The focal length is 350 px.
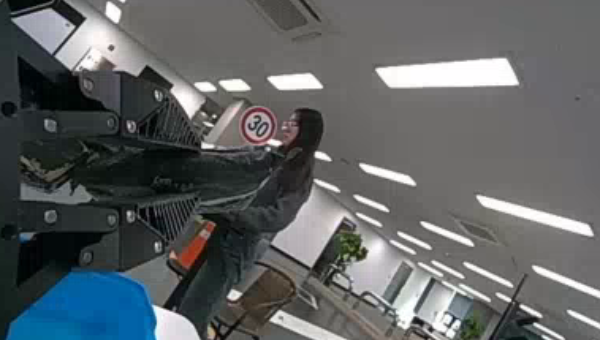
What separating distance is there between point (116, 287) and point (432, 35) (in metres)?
2.505

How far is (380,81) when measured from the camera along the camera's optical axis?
3.405m

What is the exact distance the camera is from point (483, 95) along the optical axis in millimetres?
2672

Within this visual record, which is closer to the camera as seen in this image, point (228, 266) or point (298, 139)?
point (228, 266)

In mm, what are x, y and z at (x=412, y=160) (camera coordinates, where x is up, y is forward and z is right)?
(131, 4725, 1557)

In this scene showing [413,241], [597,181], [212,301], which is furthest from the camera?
[413,241]

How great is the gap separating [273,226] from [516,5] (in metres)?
1.770

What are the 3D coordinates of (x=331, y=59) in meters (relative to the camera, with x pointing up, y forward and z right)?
(1.164, 3.599, 0.333)

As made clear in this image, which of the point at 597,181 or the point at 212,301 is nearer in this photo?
the point at 212,301

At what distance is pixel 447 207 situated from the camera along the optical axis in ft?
18.425

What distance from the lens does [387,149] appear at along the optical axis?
491.3 centimetres

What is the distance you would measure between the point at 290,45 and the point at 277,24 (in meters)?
0.331

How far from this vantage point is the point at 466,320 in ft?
22.420

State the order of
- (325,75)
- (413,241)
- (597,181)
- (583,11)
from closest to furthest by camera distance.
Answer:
(583,11) < (597,181) < (325,75) < (413,241)

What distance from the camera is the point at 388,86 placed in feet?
11.092

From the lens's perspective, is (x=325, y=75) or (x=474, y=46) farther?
(x=325, y=75)

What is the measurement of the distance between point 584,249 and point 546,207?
95.9cm

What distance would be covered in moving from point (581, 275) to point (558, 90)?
13.639ft

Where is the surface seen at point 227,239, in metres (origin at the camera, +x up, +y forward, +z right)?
(-0.310, 1.534, -0.323)

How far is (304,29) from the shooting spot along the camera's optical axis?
3353 millimetres

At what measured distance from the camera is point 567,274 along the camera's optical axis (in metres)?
5.189

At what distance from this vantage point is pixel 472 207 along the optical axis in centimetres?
497.7

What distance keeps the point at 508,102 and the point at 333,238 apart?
487.3 cm
